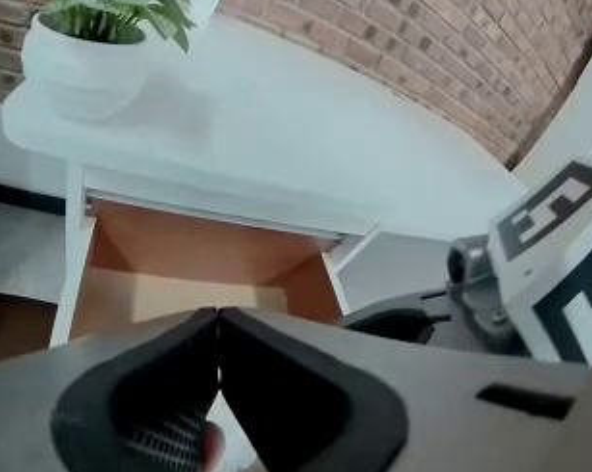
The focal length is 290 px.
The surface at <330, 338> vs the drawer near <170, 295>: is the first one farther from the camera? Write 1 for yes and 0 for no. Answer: 0
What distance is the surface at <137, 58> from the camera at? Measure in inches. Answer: ~3.8 in
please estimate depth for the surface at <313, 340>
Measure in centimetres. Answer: ~8.8 cm
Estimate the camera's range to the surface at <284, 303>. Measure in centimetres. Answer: ~44.2 cm
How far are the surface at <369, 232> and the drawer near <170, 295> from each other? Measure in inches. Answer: ~9.9 in
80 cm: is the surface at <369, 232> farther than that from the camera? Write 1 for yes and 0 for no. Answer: 0
